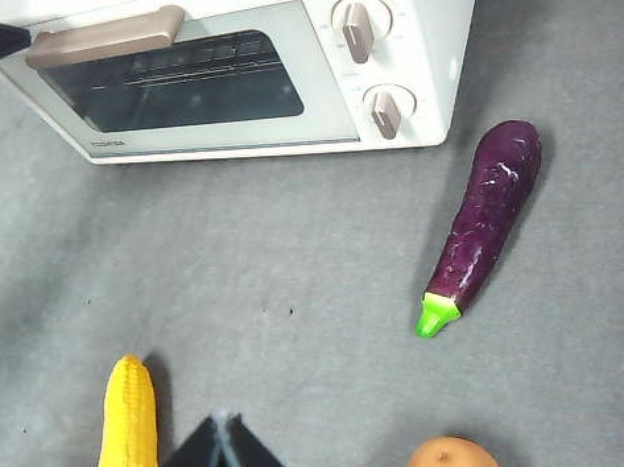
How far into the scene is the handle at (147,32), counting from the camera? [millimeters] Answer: 391 mm or so.
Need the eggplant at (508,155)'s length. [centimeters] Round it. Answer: close to 15 cm
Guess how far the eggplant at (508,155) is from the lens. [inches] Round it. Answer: The camera is 16 in from the eggplant at (508,155).
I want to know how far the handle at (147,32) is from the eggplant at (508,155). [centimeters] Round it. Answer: Close to 26 cm.
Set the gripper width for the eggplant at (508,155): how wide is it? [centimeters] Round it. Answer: About 4 cm, judging by the image.
